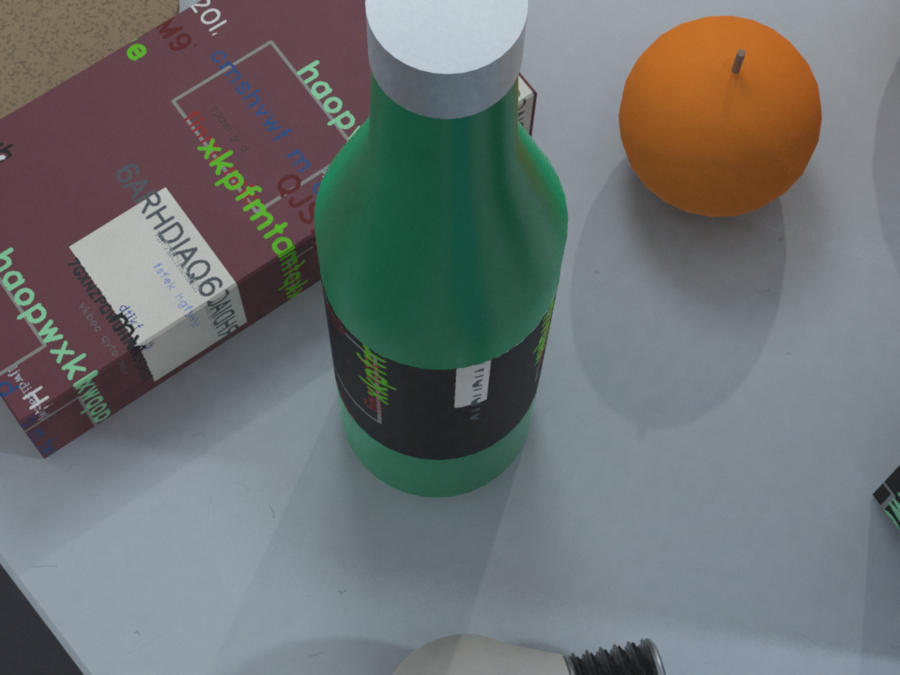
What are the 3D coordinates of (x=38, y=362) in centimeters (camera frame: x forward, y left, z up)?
(49.0, 12.0, -0.7)

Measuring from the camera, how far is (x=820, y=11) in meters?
0.578

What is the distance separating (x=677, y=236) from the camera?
1.794 ft

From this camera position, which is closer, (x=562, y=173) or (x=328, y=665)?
(x=328, y=665)

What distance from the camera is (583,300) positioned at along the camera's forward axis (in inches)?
21.20

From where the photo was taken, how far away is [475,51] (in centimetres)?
30.6

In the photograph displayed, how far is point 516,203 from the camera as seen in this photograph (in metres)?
0.365

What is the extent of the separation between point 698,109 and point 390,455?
0.454 feet

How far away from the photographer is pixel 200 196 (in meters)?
0.510

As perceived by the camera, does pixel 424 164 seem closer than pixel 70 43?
Yes

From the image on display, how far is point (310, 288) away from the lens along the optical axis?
538 millimetres

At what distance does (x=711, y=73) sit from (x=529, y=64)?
0.277ft

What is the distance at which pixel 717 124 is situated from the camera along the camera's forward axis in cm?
50.1

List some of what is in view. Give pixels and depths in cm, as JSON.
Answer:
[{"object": "bottle", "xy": [440, 250], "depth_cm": 36.4}]

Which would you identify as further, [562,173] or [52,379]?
[562,173]

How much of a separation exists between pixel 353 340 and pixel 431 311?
40 mm

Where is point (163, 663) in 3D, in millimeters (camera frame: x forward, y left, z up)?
(495, 85, -96)
